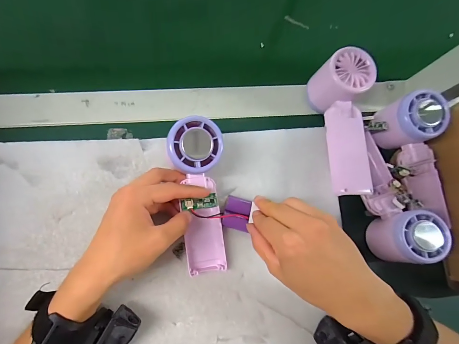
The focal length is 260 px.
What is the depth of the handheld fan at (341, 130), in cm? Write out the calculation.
Opposite edges: (342, 47), (338, 196)
Physical size ≈ 17.2 cm
Apparent size = √((342 − 338)² + (196 − 47)²) = 149 px
Depth = focal length × physical size / apparent size = 260 × 17.2 / 149 = 30.0 cm
